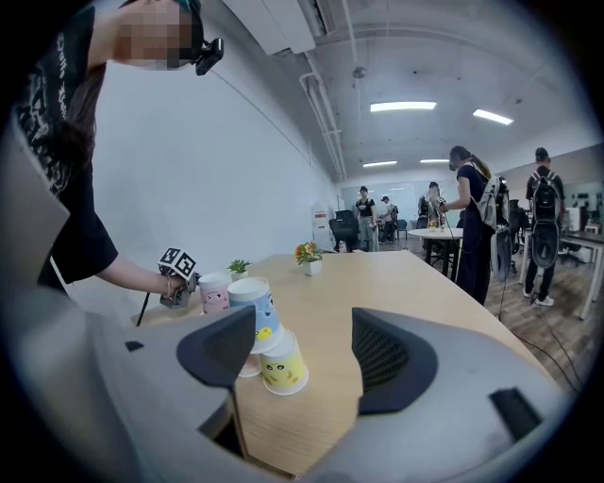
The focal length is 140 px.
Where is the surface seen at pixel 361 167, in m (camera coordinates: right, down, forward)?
(2.168, -2.545, 4.658)

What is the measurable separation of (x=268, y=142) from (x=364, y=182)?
172.57 inches

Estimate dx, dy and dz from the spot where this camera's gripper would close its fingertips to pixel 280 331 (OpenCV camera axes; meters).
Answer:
(-0.023, 0.078, 0.067)

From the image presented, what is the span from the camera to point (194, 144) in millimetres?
576

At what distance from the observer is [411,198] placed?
411.7 centimetres

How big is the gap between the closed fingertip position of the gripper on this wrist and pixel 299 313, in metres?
0.296

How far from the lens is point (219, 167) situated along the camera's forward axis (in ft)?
2.454

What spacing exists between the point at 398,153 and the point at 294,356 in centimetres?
583.3

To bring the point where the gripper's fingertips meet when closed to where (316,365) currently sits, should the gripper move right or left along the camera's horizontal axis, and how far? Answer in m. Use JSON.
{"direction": "right", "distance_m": 0.031}

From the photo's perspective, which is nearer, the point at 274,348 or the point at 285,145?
the point at 274,348

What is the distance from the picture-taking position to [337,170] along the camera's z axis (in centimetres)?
454.8

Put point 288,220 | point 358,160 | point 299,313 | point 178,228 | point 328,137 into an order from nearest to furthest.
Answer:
point 299,313 → point 178,228 → point 288,220 → point 328,137 → point 358,160

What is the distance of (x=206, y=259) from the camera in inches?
25.42

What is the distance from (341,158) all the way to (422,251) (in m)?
3.391

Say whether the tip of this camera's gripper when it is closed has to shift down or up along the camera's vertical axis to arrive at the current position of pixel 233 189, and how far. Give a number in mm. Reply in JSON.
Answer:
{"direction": "up", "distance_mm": 371}

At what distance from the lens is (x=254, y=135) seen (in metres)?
1.069

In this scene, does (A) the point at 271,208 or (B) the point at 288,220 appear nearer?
(A) the point at 271,208

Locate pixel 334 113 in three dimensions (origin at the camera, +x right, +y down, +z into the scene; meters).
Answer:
(0.776, -2.986, 2.749)

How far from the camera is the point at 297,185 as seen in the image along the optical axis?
1.949m

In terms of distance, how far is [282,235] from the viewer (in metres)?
1.458

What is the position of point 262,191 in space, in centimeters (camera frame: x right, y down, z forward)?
(-34.3, -40.0, 117.5)

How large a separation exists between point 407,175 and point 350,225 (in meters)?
4.112

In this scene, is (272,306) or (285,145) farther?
(285,145)

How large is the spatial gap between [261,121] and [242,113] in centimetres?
31.9

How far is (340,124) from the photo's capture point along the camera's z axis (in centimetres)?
316.9

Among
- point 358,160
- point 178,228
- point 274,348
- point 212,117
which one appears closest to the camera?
point 274,348

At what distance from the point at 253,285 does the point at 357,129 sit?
4.672 m
